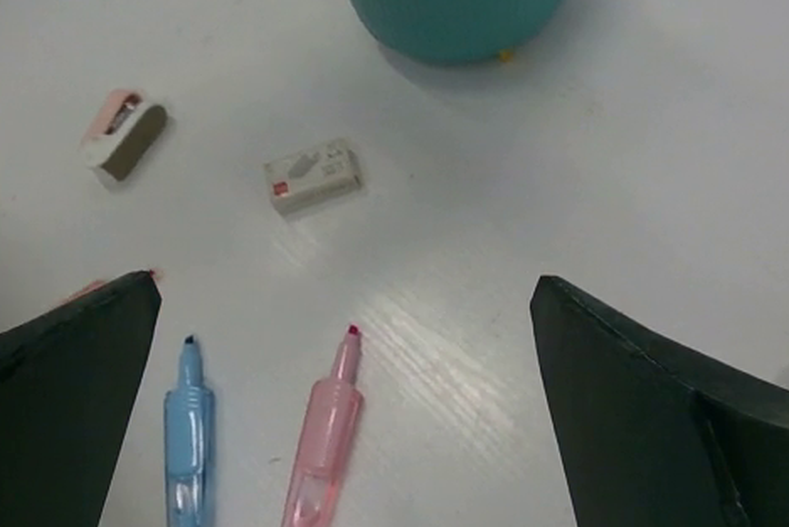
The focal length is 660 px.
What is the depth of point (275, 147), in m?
0.439
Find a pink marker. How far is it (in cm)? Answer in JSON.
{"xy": [322, 447], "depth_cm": 33.8}
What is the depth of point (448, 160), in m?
0.403
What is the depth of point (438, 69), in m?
0.433
